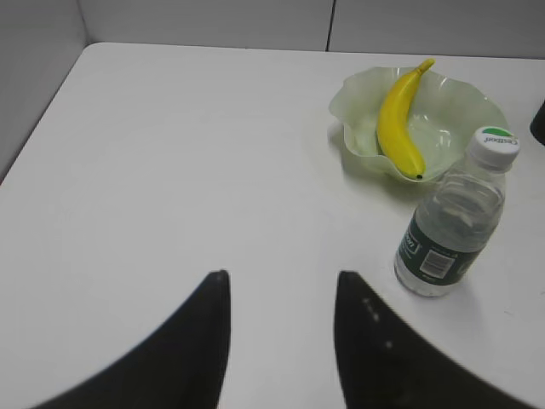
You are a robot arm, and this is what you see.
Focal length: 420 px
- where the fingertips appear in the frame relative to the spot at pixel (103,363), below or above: above
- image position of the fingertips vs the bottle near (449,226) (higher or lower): lower
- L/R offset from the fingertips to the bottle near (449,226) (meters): right: 0.13
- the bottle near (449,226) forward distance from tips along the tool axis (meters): 0.20
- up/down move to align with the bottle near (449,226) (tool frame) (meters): down: 0.07
